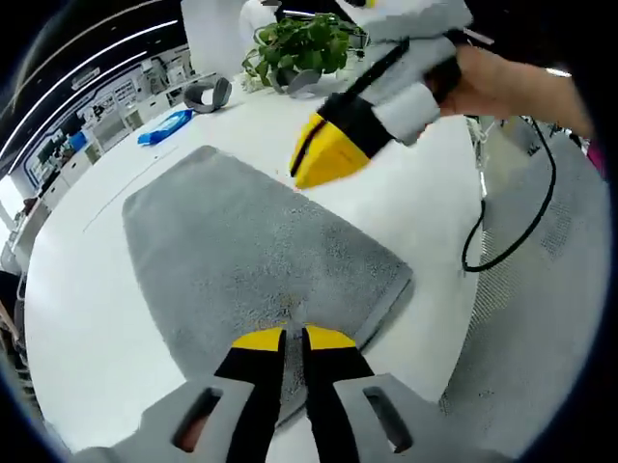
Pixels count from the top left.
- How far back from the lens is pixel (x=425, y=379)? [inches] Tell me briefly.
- Pixel (x=425, y=379) sits 4.2 in from the camera.
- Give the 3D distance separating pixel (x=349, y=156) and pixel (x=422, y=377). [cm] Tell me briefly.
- The 3D distance between pixel (x=349, y=156) and pixel (x=422, y=377) comes to 17.0 cm.
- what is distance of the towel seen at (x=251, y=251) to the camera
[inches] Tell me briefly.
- Measured from the camera, the towel seen at (x=251, y=251) is 7.4 in away.
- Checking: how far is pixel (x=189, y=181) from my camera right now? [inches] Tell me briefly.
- Pixel (x=189, y=181) lies at roughly 10.7 in from the camera.
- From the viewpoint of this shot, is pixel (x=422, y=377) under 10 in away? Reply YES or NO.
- YES.
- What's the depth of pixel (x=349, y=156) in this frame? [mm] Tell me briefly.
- The camera sees pixel (x=349, y=156) at a depth of 107 mm.
